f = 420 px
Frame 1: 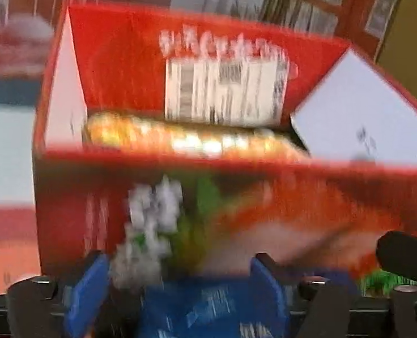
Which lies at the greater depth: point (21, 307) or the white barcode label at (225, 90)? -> white barcode label at (225, 90)
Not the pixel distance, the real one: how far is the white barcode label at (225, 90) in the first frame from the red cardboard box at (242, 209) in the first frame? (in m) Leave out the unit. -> 0.220
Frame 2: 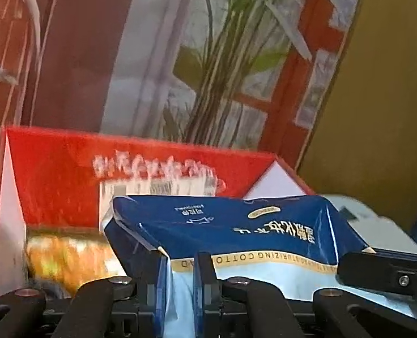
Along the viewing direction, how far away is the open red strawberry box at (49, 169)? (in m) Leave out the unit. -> 0.379
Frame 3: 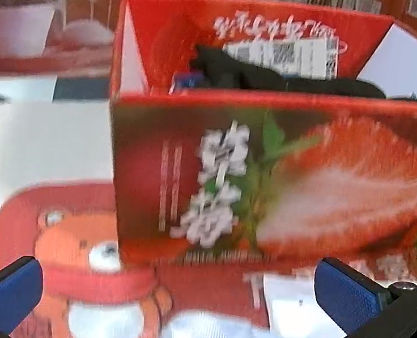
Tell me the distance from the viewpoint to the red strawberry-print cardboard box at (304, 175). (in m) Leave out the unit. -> 0.246
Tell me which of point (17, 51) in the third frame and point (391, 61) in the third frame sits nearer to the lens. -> point (391, 61) in the third frame
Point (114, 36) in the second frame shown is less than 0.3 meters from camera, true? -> no
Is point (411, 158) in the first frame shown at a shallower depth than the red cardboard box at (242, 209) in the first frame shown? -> no
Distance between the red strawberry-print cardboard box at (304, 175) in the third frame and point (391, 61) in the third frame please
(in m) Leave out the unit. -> 0.242
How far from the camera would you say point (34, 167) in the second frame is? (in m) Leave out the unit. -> 0.372
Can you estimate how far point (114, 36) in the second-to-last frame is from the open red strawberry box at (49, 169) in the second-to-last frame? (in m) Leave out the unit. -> 0.258
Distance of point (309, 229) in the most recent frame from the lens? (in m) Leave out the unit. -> 0.276
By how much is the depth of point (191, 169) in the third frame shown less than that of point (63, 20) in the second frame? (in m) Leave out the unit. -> 0.284
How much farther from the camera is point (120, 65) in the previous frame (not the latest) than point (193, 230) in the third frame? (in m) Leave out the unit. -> 0.321
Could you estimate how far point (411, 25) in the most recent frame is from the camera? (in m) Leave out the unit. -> 0.654
